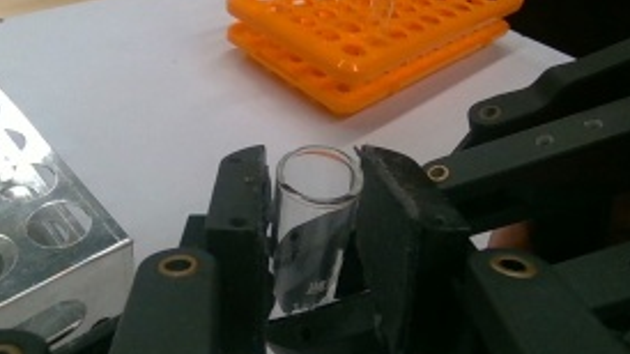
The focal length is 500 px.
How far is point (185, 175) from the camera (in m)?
0.28
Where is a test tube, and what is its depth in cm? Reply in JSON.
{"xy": [311, 254], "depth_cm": 9.6}
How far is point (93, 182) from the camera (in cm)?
27.1
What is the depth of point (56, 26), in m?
0.39
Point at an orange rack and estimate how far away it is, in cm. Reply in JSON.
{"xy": [348, 60], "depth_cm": 30.5}
